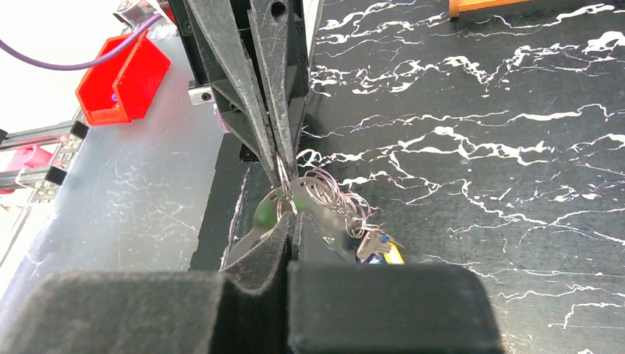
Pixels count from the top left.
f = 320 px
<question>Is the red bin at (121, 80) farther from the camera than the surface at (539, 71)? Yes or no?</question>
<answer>yes</answer>
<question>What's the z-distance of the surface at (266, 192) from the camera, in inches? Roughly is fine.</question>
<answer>Roughly 17 in.</answer>
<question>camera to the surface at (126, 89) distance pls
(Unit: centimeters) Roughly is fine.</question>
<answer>The depth is 57 cm.</answer>
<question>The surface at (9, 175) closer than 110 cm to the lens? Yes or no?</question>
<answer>yes</answer>
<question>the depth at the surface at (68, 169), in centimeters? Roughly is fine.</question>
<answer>The depth is 64 cm.</answer>
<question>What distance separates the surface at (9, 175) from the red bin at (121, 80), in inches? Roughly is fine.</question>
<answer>Somewhere around 14 in.</answer>
